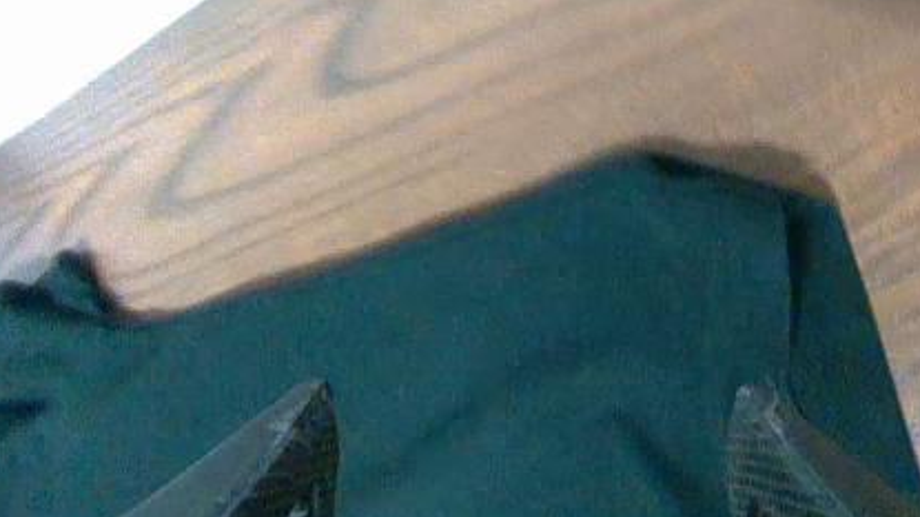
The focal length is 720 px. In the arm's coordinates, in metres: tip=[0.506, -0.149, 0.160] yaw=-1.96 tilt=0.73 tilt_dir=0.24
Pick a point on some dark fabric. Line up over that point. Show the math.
Dark fabric: pixel (537, 342)
Spot straight below the gripper: (769, 342)
Error right in the picture ≈ -0.088 m
Error up in the picture ≈ -0.004 m
Picture right, in the arm's axes = (cos(yaw), sin(yaw)) = (cos(-1.96), sin(-1.96)) = (-0.379, -0.925)
Picture up, in the arm's axes = (-sin(yaw), cos(yaw)) = (0.925, -0.379)
Move = error right * picture right + error up * picture up = -0.088 * (-0.379, -0.925) + (-0.004) * (0.925, -0.379) = (0.030, 0.083) m
New position = tip + move = (0.506, -0.149) + (0.030, 0.083) = (0.536, -0.066) m
Distance to move = sqrt(0.030^2 + 0.083^2) = 0.088 m
Lined up before the move (within 0.02 m)? 0.088 >= 0.02, so no
